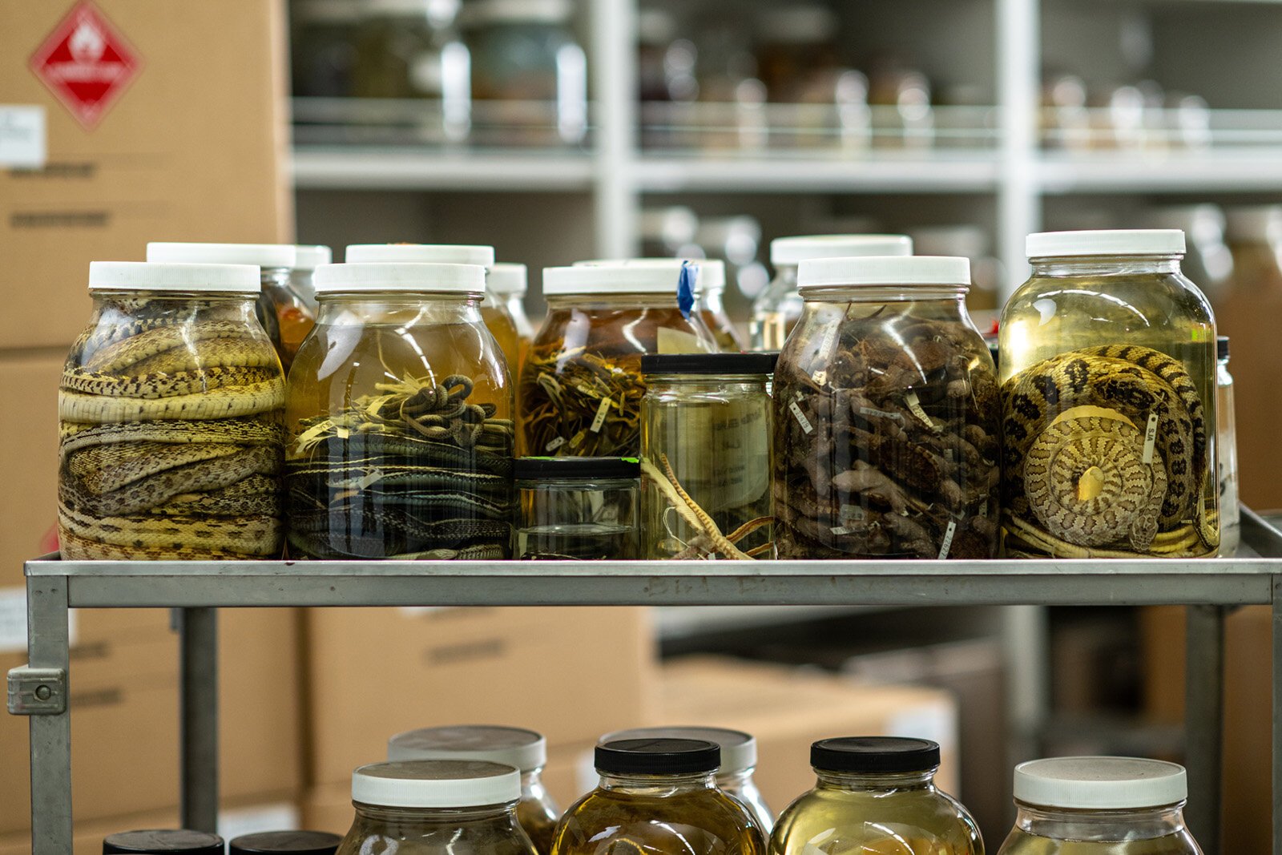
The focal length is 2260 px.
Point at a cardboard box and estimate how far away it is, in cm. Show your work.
Location: (472, 675)
Edge pixels: (308, 690), (654, 656)
Apparent size = sqrt((654 - 308)**2 + (690 - 656)**2) = 348 px
Real size ~ 42.6 cm
Depth = focal length * real size / apparent size = 2260 * 42.6 / 348 = 276.7 cm
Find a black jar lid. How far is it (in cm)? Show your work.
Location: (709, 364)
Edge pixels: (641, 364), (779, 359)
Apparent size = sqrt((779 - 641)**2 + (364 - 359)**2) = 138 px
Real size ~ 9.6 cm
Depth = focal length * real size / apparent size = 2260 * 9.6 / 138 = 157.2 cm
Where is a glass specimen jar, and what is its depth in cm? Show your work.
Location: (1109, 401)
Edge pixels: (1104, 232), (1112, 555)
Apparent size = sqrt((1112 - 1104)**2 + (555 - 232)**2) = 323 px
Real size ~ 22.4 cm
Depth = focal length * real size / apparent size = 2260 * 22.4 / 323 = 156.7 cm
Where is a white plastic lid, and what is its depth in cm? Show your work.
Location: (173, 277)
Edge pixels: (89, 275), (260, 281)
Apparent size = sqrt((260 - 89)**2 + (281 - 275)**2) = 171 px
Real size ~ 12.0 cm
Depth = focal length * real size / apparent size = 2260 * 12.0 / 171 = 158.6 cm
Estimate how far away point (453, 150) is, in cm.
339.3
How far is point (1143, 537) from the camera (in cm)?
155.3
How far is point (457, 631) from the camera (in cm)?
275.5
